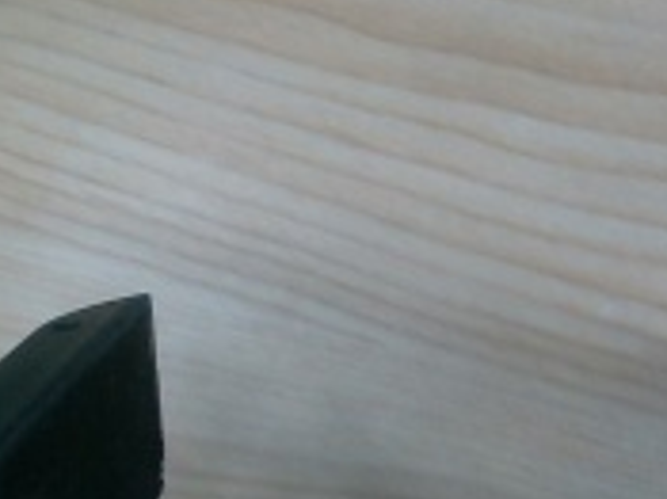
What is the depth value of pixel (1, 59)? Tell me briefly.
Maybe 17.9 cm.
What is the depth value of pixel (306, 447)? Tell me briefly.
Maybe 12.7 cm.
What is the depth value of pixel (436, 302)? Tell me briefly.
Maybe 13.9 cm.
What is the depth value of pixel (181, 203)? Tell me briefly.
Maybe 15.5 cm.
